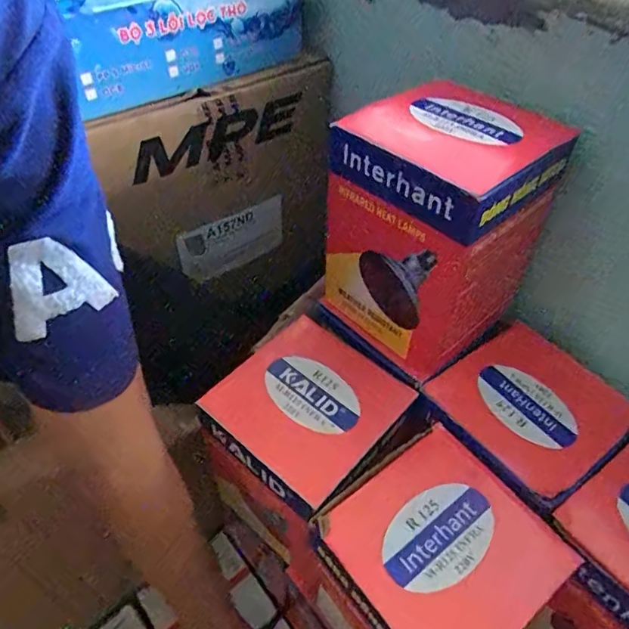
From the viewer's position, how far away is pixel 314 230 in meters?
0.59

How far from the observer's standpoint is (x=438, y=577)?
0.31 meters

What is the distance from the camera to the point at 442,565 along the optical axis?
31.4cm

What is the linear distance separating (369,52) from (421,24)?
68 millimetres

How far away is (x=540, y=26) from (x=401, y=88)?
17.1cm

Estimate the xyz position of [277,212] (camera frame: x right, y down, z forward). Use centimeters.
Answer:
(-4.2, -11.6, 59.5)

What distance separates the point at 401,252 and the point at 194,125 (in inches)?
9.92

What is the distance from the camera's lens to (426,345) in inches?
15.75

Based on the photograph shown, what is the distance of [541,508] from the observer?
0.34 meters

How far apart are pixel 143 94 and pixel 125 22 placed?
0.180 feet

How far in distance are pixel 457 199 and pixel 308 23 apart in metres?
0.33

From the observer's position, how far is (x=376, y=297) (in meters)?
0.40

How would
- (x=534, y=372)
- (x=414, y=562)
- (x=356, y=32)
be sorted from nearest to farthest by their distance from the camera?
(x=414, y=562) → (x=534, y=372) → (x=356, y=32)

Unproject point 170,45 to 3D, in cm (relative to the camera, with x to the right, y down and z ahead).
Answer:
(-12.4, -23.1, 44.6)

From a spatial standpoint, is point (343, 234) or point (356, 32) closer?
point (343, 234)

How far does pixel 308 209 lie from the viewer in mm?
593

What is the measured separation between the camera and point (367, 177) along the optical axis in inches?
13.52

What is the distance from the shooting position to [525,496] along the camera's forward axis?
1.122ft

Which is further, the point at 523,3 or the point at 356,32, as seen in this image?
the point at 356,32

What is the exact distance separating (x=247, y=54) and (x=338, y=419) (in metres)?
0.35

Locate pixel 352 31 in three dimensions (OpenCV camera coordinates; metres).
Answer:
(0.036, -0.270, 0.495)

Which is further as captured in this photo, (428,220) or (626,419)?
(626,419)

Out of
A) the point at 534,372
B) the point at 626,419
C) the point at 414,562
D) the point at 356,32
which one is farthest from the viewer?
the point at 356,32
